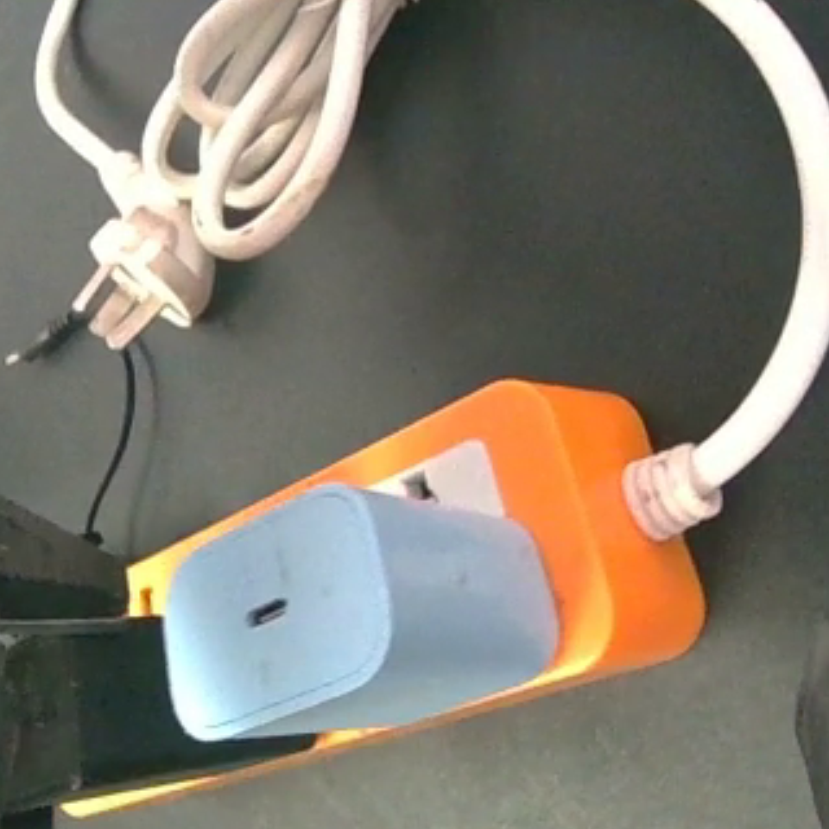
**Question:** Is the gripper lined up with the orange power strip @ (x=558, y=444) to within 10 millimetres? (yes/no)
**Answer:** No

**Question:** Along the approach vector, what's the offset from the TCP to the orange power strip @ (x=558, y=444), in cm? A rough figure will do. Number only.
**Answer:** 6

